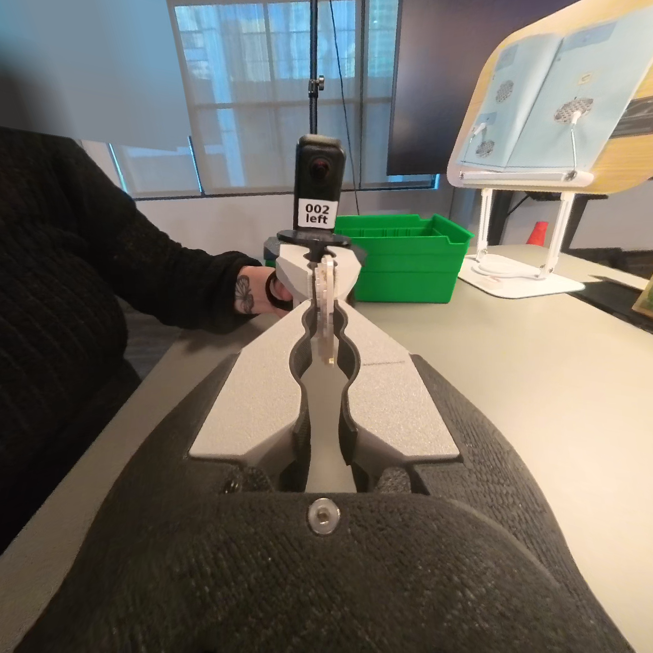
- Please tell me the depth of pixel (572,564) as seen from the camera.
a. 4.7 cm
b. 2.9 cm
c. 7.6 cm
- a
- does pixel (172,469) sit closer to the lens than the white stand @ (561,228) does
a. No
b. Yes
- b
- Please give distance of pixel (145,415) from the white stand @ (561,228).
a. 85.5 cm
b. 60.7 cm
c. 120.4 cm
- b
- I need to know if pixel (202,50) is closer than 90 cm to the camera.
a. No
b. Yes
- a
